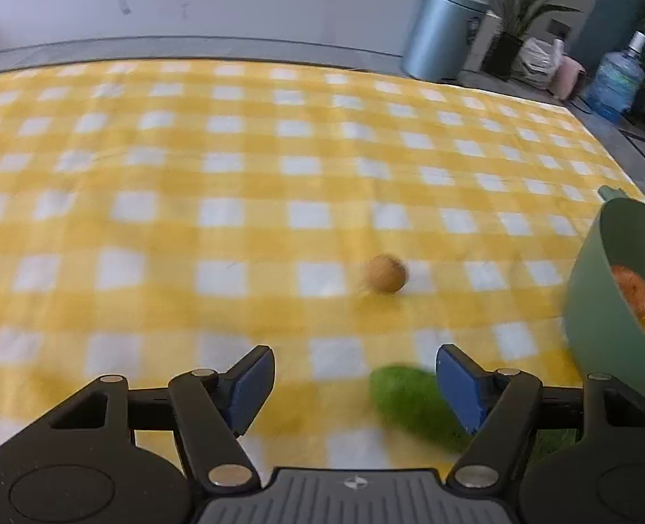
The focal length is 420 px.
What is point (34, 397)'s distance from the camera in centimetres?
17.6

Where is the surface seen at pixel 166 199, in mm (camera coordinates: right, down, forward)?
(-113, -44, 286)

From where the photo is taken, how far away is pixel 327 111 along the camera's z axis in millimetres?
404

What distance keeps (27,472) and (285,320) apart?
194mm

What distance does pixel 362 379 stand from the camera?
0.228m

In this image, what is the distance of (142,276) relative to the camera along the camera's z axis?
0.239 meters

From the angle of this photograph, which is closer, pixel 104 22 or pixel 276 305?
pixel 276 305

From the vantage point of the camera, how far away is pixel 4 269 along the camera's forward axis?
21.9cm

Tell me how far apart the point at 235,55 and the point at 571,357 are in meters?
1.489

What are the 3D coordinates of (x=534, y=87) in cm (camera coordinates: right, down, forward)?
(110.3, -92.4, 186.9)

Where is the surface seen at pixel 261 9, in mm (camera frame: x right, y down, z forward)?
(-252, -971, 1399)

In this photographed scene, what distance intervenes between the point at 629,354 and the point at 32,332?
346 millimetres

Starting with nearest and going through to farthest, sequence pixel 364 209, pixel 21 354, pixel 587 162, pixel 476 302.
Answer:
pixel 21 354 < pixel 476 302 < pixel 364 209 < pixel 587 162

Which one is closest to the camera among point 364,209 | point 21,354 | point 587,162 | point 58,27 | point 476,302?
point 21,354

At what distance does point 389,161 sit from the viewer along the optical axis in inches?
14.53

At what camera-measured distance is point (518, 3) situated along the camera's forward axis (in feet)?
5.391

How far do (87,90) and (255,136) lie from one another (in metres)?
0.200

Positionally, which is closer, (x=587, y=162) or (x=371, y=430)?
(x=371, y=430)

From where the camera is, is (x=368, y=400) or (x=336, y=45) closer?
(x=368, y=400)

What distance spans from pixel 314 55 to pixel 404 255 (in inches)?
57.04

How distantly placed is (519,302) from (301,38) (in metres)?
1.572

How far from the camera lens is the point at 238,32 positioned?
4.779 ft

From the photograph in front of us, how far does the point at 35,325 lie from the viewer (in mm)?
203
